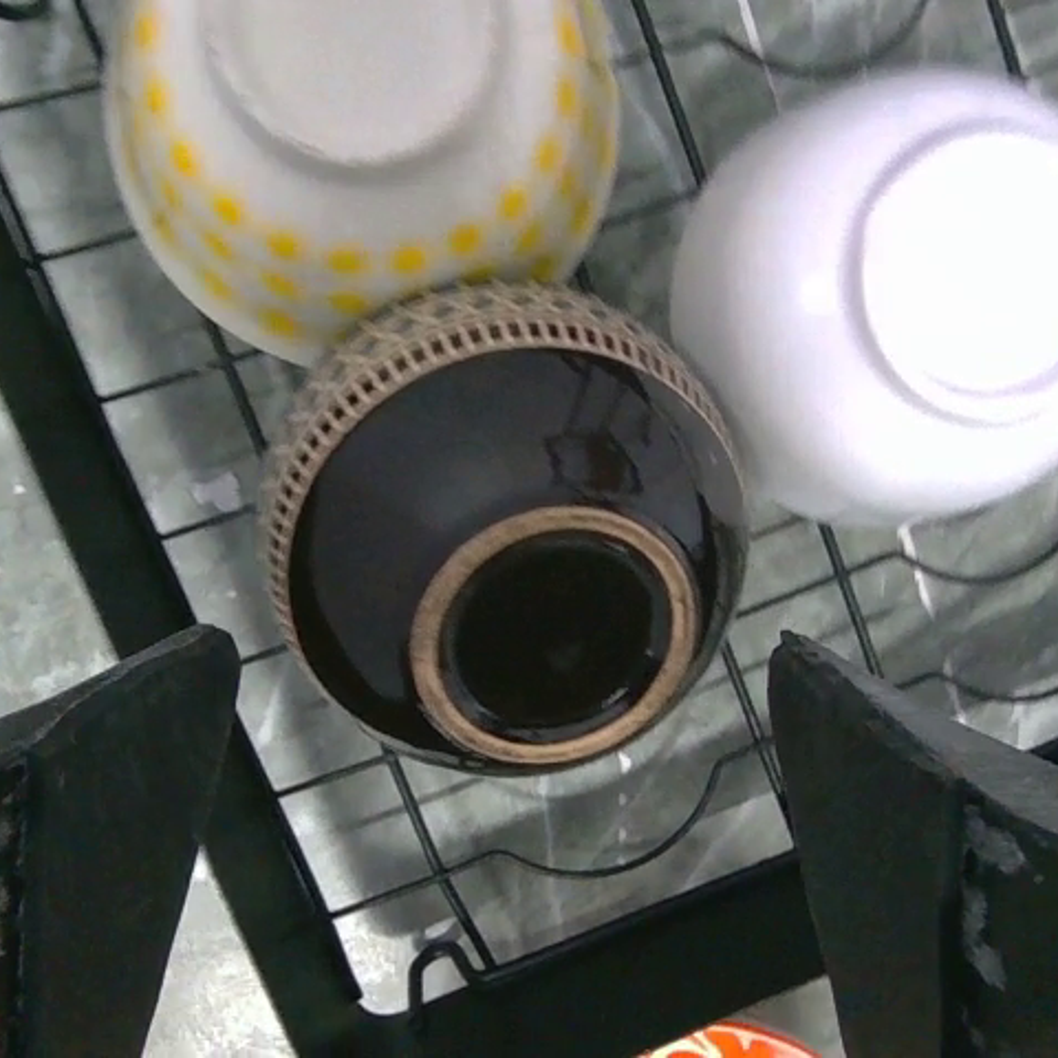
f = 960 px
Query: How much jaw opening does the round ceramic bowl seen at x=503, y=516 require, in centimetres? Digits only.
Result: 9.8
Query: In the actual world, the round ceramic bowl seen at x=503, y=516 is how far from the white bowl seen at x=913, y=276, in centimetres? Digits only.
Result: 9.9
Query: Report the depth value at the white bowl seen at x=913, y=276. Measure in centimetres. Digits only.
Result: 19.2
